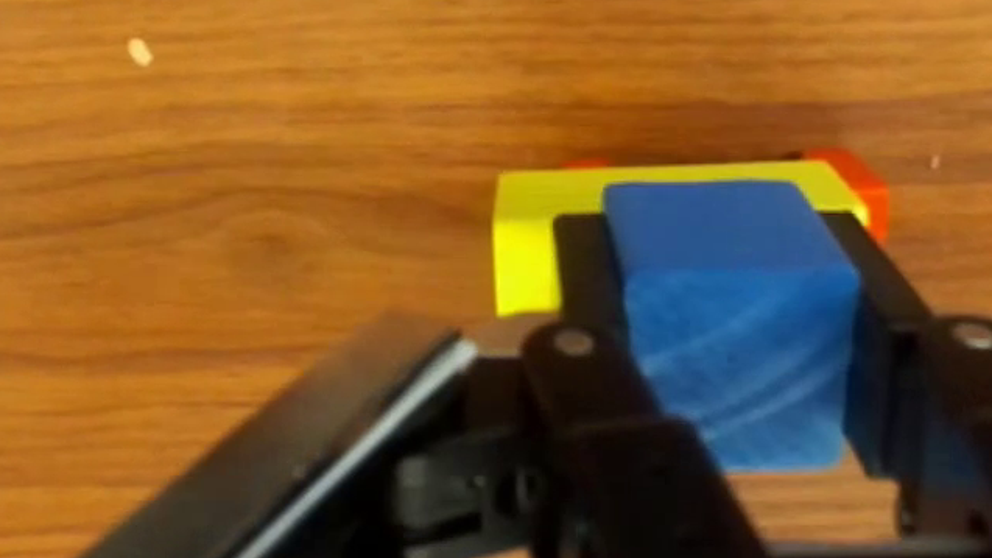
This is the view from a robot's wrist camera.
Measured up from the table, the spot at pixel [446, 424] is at 12 cm.
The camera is 24 cm above the table.
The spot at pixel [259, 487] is 14 cm above the table.
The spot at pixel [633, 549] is 16 cm above the table.
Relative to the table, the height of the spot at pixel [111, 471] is 0 cm.
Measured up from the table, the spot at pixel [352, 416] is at 13 cm.
